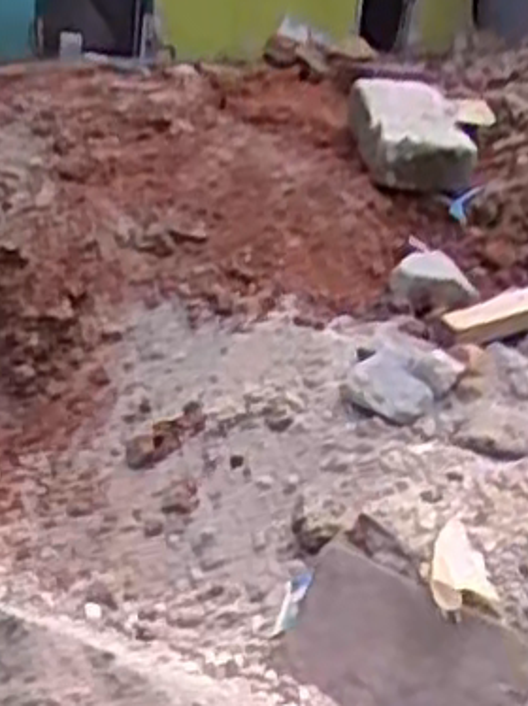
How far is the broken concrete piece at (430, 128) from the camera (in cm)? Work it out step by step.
Edge pixels: (347, 119), (494, 119)
Physical size ≈ 20.0 cm
Size in pixels = 494 − 347 = 147 px
Focal length ≈ 1220 px
Distance = focal length × physical size ÷ size in pixels = 1220 × 20.0 ÷ 147 = 166.0 cm
